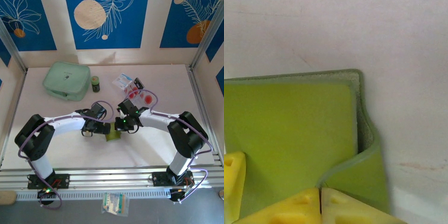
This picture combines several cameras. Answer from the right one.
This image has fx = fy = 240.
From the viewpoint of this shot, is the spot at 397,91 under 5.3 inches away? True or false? True
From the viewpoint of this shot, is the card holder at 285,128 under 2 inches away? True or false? False
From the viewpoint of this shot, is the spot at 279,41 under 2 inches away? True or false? False
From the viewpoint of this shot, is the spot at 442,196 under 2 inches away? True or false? False
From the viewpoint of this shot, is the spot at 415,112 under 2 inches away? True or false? False
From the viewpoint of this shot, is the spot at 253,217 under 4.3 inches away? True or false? True
